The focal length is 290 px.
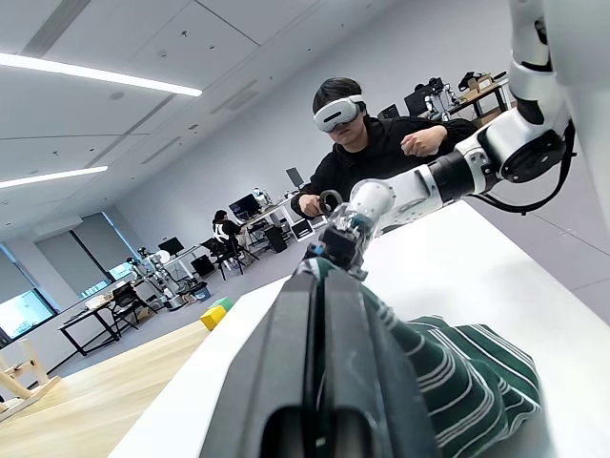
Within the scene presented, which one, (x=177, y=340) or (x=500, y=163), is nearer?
(x=500, y=163)

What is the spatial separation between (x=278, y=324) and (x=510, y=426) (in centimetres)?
22.6

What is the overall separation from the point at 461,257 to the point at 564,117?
0.774 feet

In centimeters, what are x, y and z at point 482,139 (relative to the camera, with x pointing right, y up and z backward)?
(20.7, 13.0, -34.8)

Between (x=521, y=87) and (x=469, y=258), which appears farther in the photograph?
(x=469, y=258)

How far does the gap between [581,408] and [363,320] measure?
244mm

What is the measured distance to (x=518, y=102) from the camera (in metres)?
0.303

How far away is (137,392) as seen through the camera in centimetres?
71.7

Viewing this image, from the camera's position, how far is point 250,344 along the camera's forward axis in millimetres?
66

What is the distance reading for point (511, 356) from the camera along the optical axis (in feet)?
0.802

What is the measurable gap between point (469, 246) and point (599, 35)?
14.41 inches

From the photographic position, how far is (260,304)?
76.1cm

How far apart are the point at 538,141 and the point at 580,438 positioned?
27.5 cm

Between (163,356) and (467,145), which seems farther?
(163,356)

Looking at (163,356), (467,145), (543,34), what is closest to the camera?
(543,34)

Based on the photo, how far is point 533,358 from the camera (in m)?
0.254

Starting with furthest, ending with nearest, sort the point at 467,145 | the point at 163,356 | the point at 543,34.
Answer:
the point at 163,356 → the point at 467,145 → the point at 543,34

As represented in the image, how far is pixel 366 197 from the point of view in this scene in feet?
1.139

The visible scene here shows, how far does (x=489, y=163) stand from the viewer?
34.3cm

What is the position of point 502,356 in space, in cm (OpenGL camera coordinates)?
(16.4, -9.3, -24.7)

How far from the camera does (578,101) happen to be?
203mm

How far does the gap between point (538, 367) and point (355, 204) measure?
0.232m

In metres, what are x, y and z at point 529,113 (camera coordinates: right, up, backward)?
(0.227, 0.140, -0.299)
